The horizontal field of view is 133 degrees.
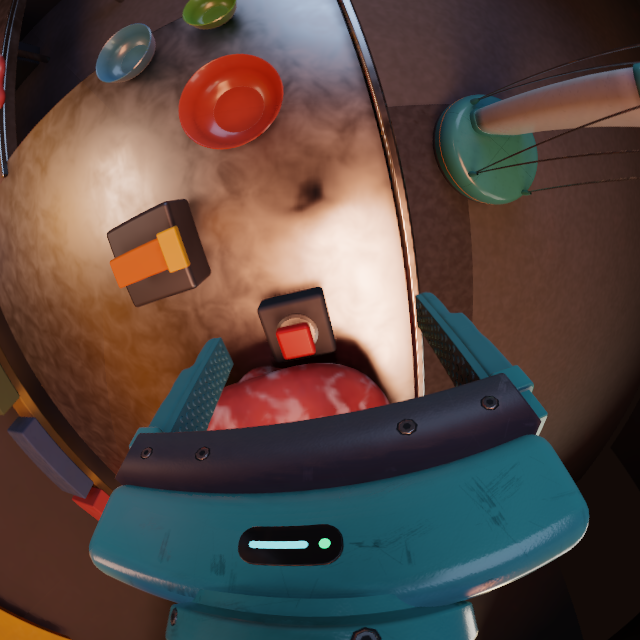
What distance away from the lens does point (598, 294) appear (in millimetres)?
1382

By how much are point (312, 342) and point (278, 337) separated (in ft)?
0.17

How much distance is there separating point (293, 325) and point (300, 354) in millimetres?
47

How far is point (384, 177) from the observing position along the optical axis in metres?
0.38

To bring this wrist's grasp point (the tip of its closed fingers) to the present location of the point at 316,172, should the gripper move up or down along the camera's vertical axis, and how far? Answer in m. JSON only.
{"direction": "up", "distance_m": 0.229}

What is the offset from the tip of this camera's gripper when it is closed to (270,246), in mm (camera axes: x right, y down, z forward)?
(-78, -124, 275)

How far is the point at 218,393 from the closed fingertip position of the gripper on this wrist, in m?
0.06

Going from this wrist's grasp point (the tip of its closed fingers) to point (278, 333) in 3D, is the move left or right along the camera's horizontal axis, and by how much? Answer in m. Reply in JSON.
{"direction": "left", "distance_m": 0.061}

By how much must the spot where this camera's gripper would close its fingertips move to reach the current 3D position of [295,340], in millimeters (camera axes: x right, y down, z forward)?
(-36, 24, 258)

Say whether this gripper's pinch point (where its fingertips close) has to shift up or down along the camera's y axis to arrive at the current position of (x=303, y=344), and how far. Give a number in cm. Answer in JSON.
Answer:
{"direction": "down", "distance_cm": 3.0}

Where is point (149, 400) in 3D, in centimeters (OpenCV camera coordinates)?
(-43.0, 20.3, 58.5)

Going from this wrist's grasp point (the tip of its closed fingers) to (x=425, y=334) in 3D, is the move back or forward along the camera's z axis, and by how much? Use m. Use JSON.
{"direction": "back", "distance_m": 0.018}

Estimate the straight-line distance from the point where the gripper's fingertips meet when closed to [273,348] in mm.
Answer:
320

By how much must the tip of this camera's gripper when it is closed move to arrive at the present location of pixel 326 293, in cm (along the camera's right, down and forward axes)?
(1.2, -5.1, 31.2)

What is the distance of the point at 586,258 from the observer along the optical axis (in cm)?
126.3

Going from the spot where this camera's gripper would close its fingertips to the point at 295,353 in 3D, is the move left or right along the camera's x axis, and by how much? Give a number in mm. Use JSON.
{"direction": "left", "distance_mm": 37}

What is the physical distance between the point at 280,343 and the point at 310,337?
0.153 feet

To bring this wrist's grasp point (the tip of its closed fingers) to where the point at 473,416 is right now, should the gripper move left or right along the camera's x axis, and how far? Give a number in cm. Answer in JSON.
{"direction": "right", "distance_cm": 3.5}

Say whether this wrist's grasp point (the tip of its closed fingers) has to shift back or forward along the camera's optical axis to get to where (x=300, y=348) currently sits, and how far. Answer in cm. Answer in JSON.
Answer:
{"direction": "forward", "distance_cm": 26.4}

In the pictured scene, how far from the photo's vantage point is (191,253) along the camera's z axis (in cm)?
37.6
